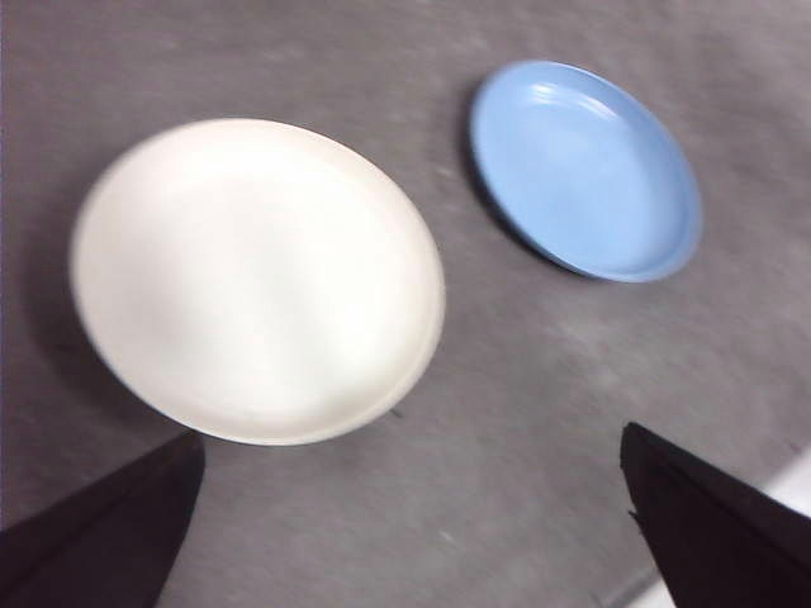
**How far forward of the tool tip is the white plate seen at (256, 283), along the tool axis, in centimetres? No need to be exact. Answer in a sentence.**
The gripper's remaining advance to be level with the white plate seen at (256, 283) is 22 centimetres.

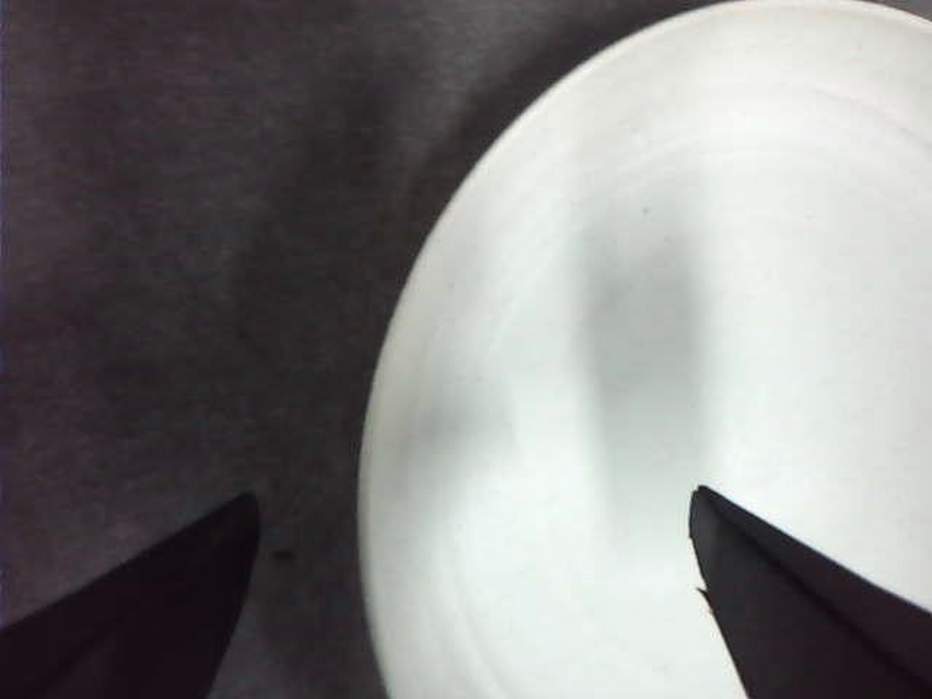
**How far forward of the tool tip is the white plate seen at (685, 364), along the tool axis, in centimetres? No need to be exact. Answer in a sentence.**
The gripper's remaining advance to be level with the white plate seen at (685, 364) is 4 centimetres.

